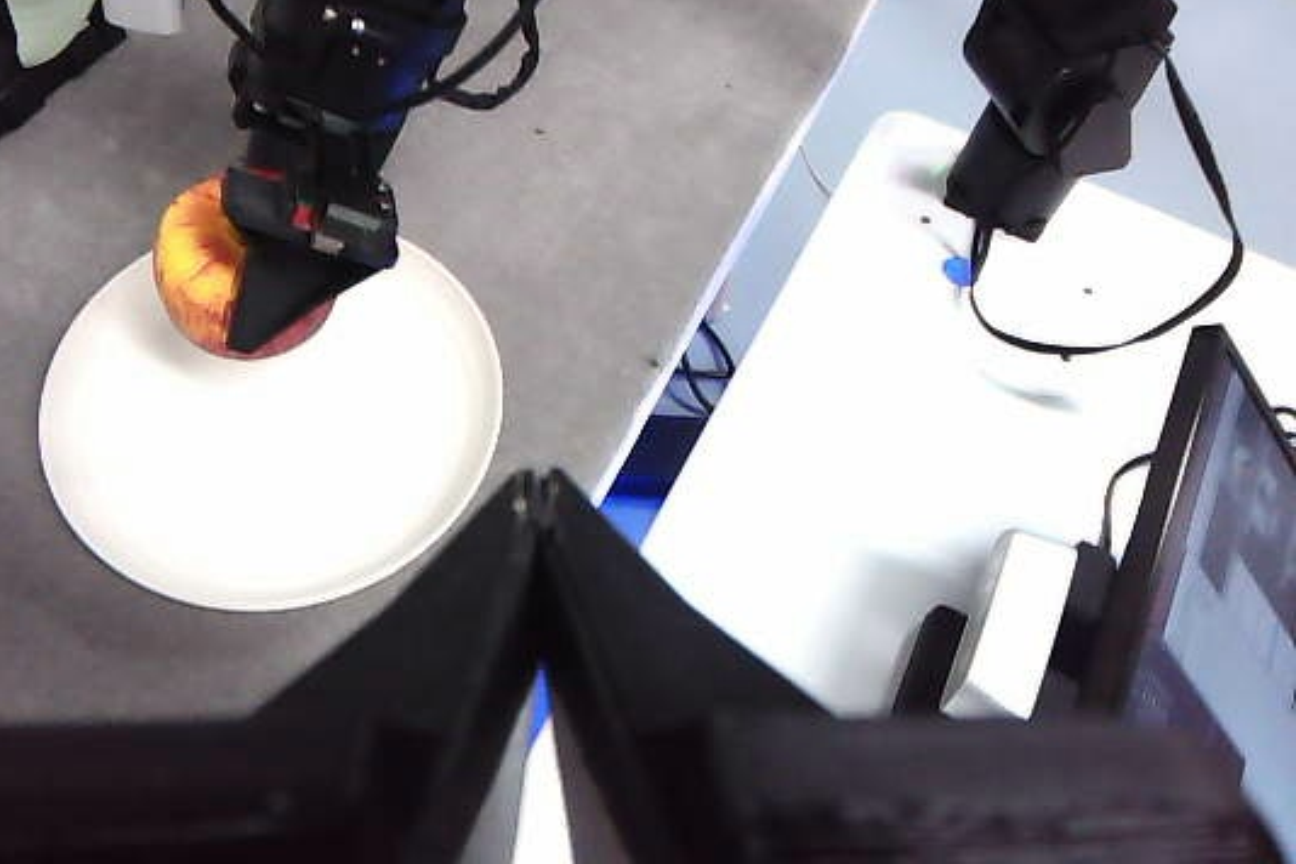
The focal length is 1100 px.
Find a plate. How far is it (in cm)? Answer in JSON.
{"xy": [280, 481], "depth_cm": 49.2}
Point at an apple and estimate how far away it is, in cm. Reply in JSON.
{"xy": [197, 251], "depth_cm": 44.4}
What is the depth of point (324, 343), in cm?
53.0
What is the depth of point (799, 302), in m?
0.598
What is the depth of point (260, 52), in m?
0.382
